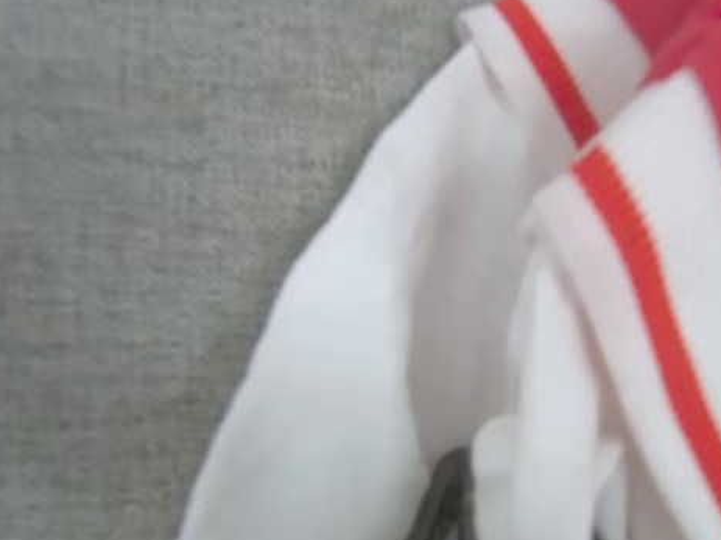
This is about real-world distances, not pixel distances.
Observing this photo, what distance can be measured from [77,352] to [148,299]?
11 millimetres

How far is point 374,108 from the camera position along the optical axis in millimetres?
117

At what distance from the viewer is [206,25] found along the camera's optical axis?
0.12 metres

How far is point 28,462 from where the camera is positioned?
10.6 centimetres

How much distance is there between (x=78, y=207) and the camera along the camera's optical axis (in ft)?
0.38

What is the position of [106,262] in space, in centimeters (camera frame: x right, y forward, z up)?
(-3.4, 11.4, 0.1)

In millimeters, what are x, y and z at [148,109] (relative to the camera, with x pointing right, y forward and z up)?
(-29, 118, 22)

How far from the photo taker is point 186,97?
0.388 feet

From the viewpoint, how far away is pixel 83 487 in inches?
4.14

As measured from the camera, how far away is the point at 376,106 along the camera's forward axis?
0.12m

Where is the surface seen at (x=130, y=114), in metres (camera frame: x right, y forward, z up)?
(-0.031, 0.118, 0.021)

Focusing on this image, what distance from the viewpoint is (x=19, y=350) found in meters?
0.11

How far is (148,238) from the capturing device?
11.4cm
